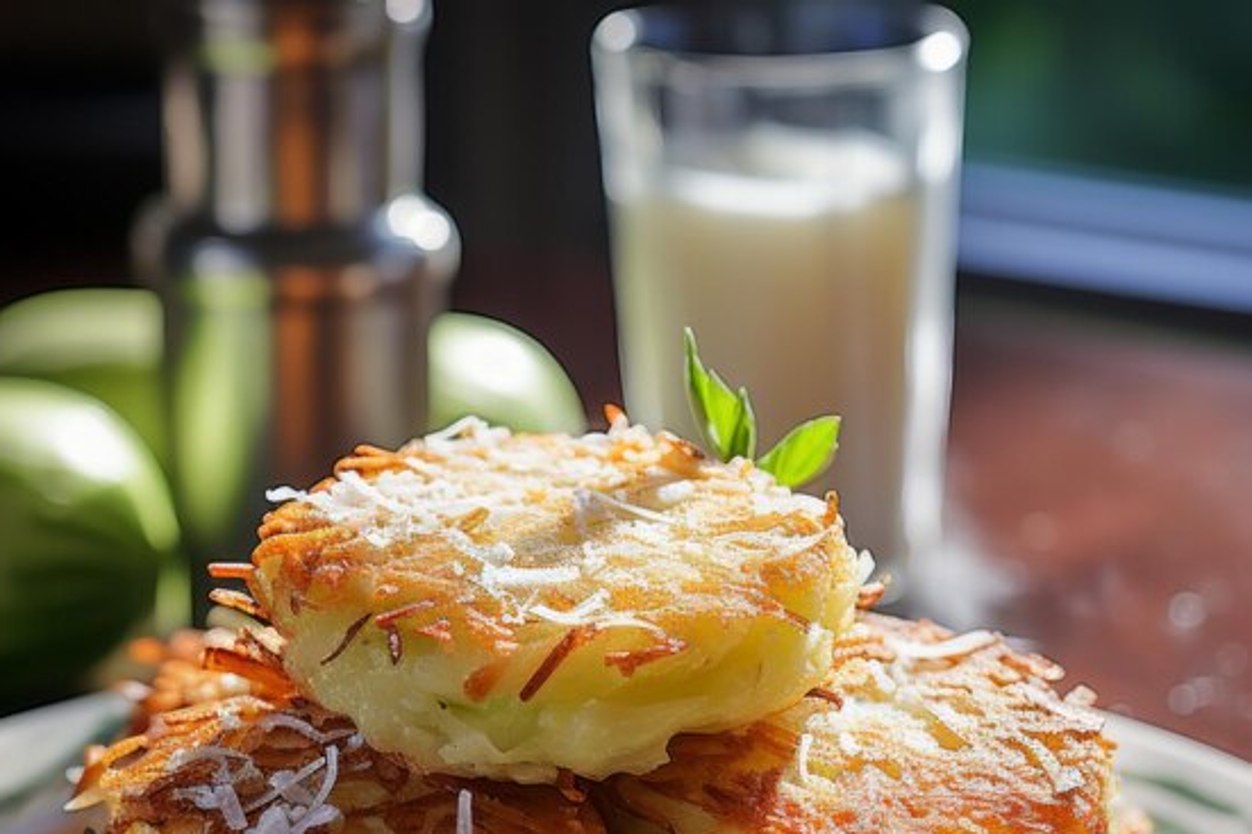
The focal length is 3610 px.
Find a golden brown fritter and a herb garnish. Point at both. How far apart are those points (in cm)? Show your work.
Golden brown fritter: pixel (553, 598), depth: about 45.8 cm
Herb garnish: pixel (744, 426), depth: about 52.9 cm
Difference across the image: about 3.9 cm
Depth difference = 52.9 - 45.8 = 7.1 cm
Straight-line distance = sqrt(difference across the image^2 + depth difference^2) = sqrt(3.9^2 + 7.1^2) = 8.1 cm
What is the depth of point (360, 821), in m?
0.461
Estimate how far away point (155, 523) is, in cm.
70.9
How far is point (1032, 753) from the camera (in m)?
0.474
